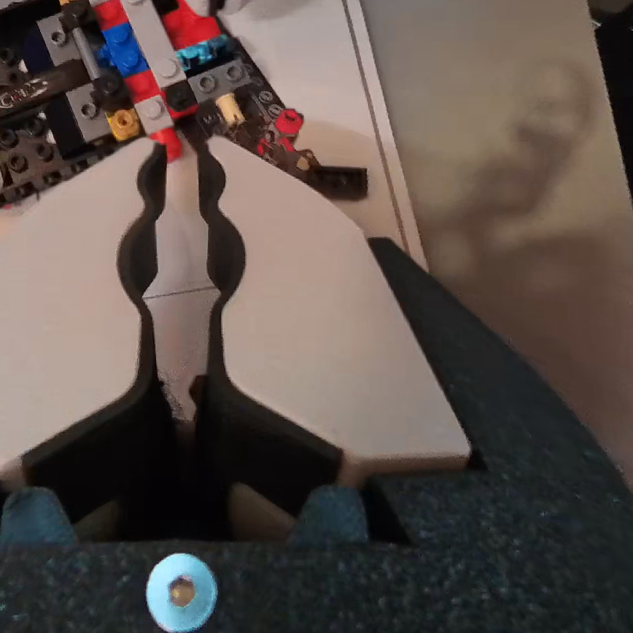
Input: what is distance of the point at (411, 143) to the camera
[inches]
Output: 6.9 in.
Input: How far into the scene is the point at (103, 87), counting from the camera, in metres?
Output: The depth is 0.141 m.
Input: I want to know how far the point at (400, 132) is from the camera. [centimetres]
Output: Roughly 17.6 cm.
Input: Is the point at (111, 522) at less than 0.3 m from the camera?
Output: Yep.
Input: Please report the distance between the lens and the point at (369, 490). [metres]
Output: 0.070 m or so.
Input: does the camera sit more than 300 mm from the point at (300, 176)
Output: Nope.
